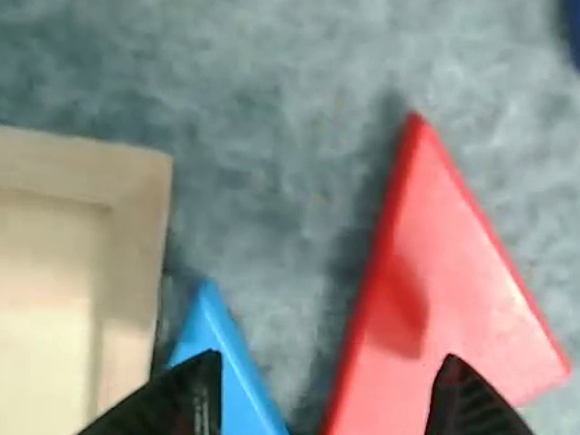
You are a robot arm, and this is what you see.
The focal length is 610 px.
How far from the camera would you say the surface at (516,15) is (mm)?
116 mm
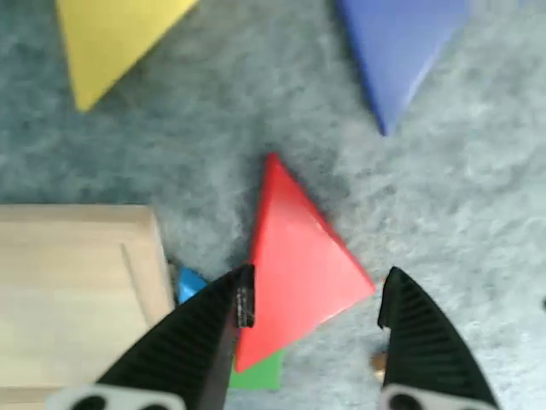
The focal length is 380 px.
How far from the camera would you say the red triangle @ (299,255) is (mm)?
133 mm
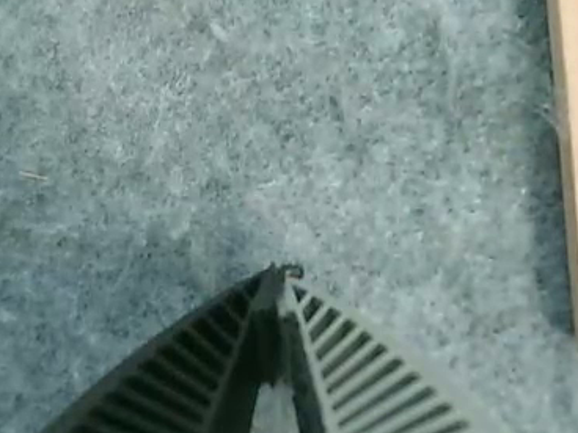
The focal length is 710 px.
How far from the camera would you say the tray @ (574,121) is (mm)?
124 mm
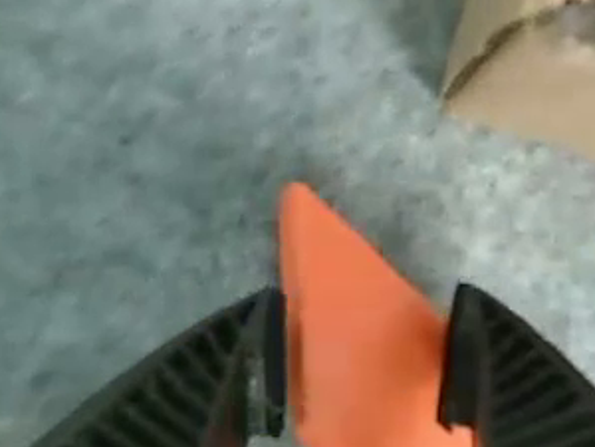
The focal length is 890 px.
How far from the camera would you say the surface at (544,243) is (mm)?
135 mm
